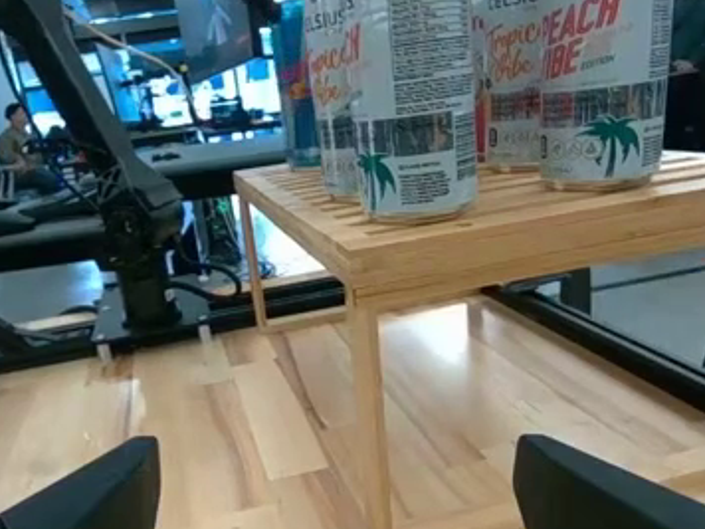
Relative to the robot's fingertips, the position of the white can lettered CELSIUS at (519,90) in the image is higher.
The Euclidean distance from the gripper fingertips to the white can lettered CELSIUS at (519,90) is 34.6 cm.
